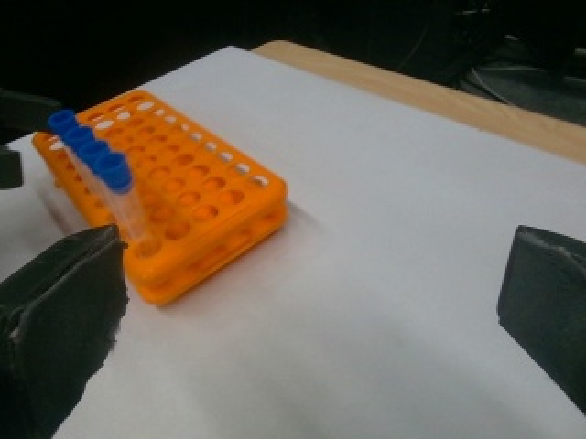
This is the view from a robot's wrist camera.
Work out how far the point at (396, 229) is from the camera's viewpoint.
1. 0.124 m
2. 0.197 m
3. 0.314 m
3. 0.314 m
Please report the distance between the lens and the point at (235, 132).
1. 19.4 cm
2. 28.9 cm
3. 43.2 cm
3. 43.2 cm
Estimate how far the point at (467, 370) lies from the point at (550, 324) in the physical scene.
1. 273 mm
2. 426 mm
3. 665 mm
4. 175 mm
4. 175 mm
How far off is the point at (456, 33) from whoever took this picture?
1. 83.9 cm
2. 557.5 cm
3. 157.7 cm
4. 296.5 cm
3. 157.7 cm
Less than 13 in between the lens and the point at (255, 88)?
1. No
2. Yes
1. No
